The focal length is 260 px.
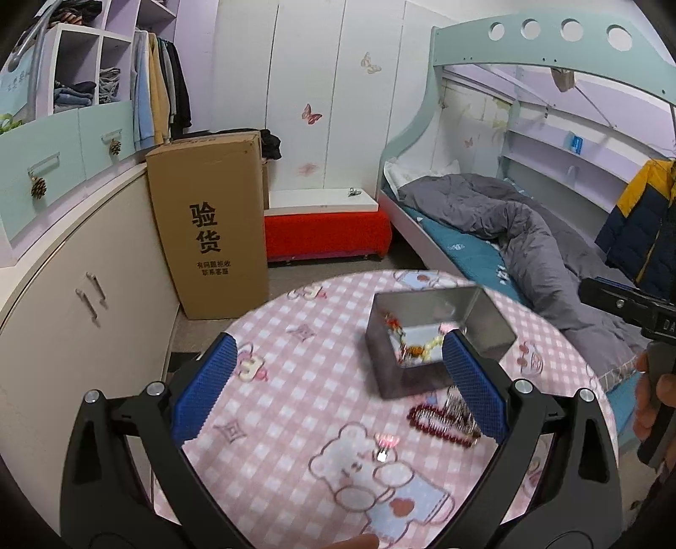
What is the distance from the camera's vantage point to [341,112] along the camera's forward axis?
1418 mm

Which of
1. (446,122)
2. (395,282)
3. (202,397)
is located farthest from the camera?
(446,122)

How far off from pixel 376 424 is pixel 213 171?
0.89 m

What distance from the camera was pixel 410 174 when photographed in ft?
5.29

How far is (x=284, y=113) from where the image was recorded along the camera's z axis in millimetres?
1345

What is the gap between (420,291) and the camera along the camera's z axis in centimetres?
27.4

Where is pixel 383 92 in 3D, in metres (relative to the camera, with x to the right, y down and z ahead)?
(0.277, -1.064, 1.389)

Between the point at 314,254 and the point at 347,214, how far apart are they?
29.9 cm

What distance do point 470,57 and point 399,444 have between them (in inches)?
63.80

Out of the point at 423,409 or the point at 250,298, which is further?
the point at 250,298

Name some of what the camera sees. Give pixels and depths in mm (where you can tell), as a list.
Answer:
- grey quilt [528, 237]: 867 mm
- dark red bead bracelet [427, 425]
- grey metal box [382, 359]: 232 mm
- tall cardboard box [211, 224]: 912 mm
- red bench [325, 237]: 1469 mm
- pink checked cloth [296, 380]: 242 mm

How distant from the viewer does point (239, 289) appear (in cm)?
111.0

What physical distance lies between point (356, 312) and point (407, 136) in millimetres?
1593

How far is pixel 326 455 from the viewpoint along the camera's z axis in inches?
7.06

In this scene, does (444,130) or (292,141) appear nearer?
(292,141)

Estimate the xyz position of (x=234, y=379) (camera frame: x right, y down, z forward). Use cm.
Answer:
(-10.8, 12.2, 23.2)

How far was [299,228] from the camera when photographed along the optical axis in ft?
4.57

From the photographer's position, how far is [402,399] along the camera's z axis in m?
0.23
